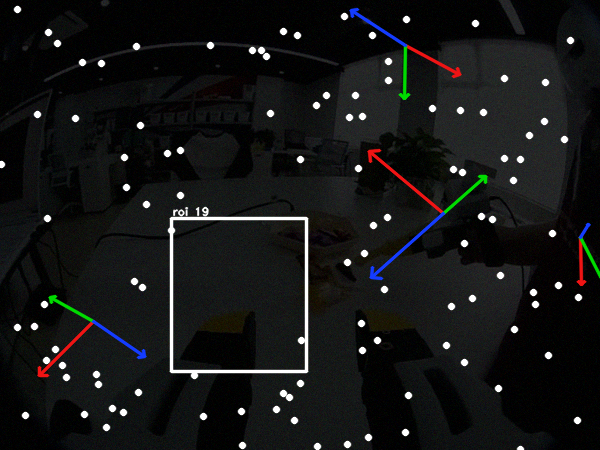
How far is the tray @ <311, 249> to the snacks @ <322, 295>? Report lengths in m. 0.12 meters
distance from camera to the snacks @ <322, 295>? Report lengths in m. 0.31 meters
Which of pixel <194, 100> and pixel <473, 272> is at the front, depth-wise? pixel <473, 272>
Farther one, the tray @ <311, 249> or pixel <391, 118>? pixel <391, 118>
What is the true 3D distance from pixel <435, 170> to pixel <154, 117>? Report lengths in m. 5.12 meters
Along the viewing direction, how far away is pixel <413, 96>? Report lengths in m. 2.21 meters
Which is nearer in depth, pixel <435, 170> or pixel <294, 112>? pixel <435, 170>
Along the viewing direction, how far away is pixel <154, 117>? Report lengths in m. 3.52 meters
